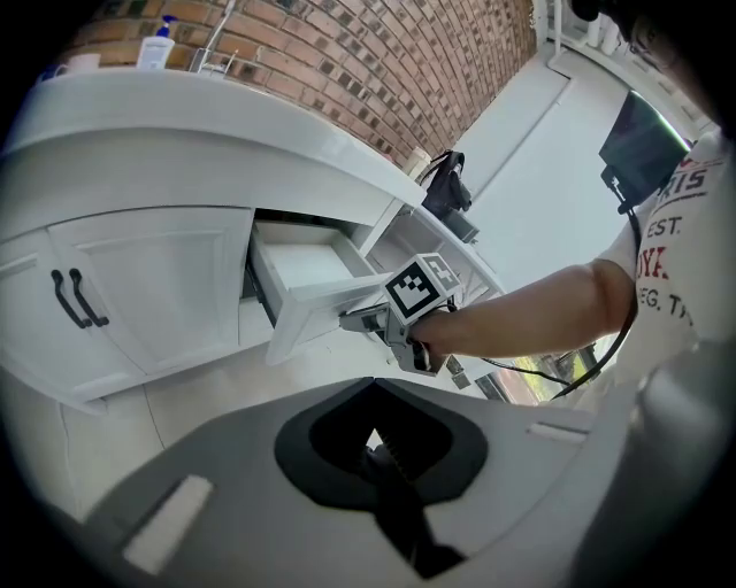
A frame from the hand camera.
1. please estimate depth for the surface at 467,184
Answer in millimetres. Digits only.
1109
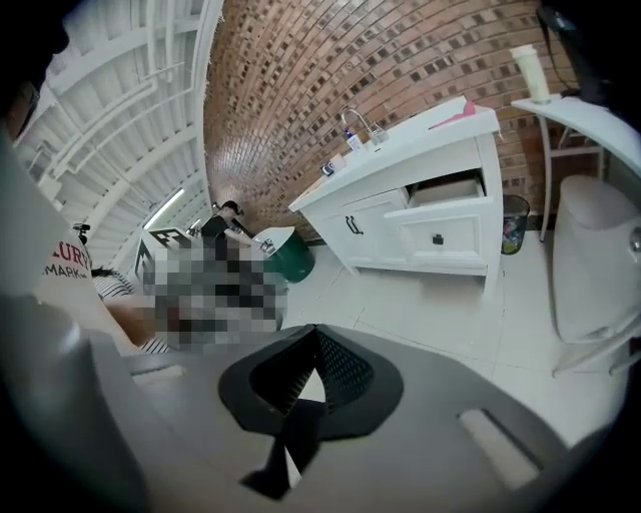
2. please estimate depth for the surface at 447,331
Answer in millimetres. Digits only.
578
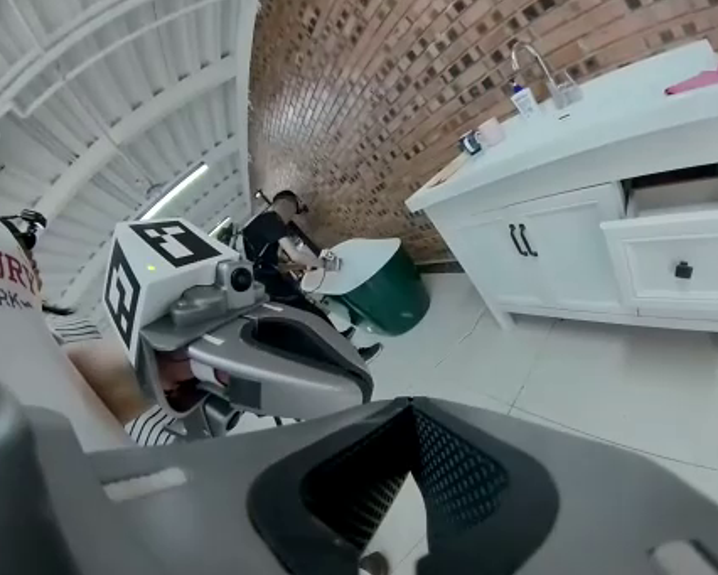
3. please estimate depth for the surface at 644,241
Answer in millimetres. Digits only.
272
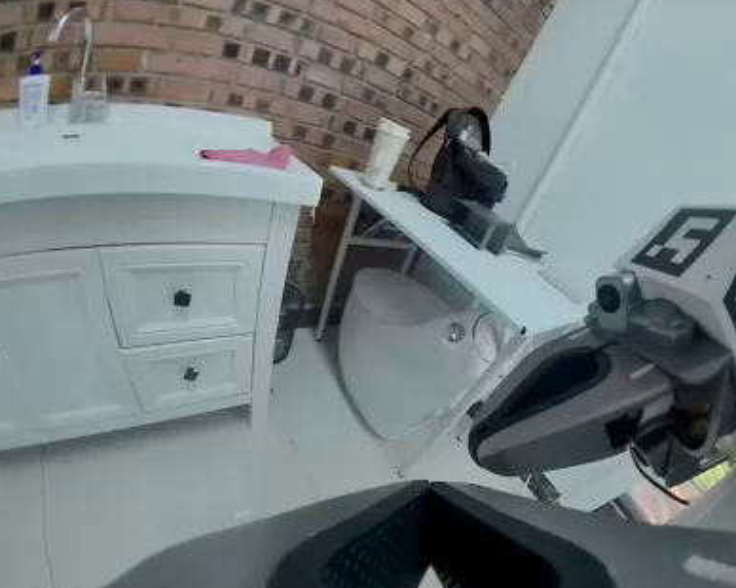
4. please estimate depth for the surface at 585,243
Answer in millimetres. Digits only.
927
